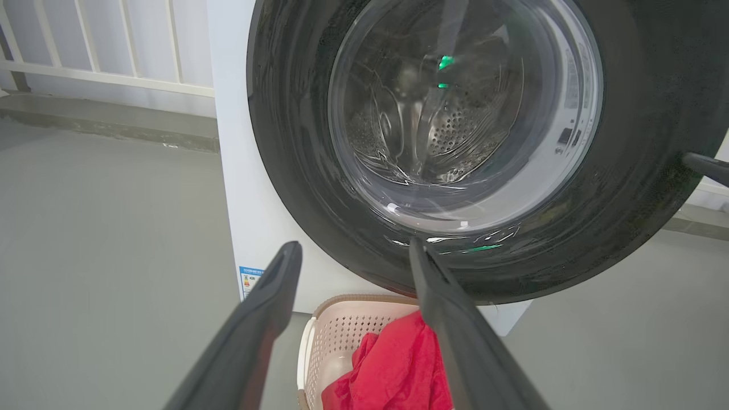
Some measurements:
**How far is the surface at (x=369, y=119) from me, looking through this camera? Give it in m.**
0.378

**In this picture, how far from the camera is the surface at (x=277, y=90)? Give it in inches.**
12.1

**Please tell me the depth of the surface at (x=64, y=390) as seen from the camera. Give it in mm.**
374

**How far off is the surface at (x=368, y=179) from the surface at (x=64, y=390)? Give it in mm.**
550

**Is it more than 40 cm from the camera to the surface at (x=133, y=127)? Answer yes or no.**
Yes

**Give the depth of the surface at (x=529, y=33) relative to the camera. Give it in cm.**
31.2

